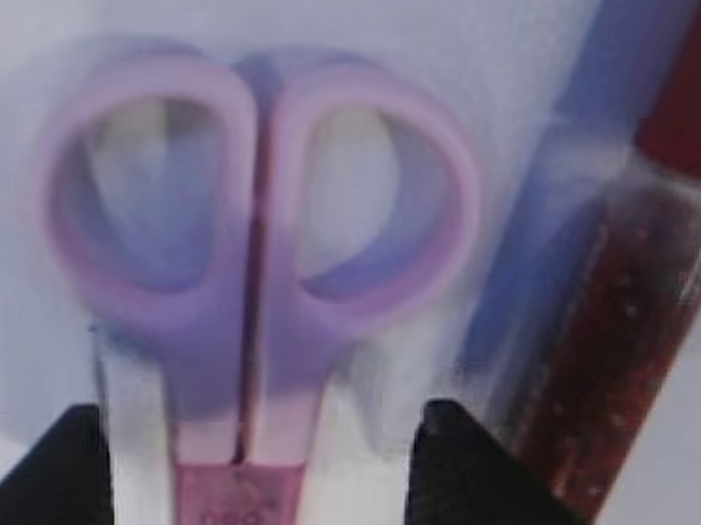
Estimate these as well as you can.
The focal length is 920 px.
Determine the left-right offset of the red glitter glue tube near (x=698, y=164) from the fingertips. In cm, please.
For the red glitter glue tube near (x=698, y=164): 4.8 centimetres to the right.

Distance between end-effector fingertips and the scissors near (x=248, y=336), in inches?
0.6 inches.

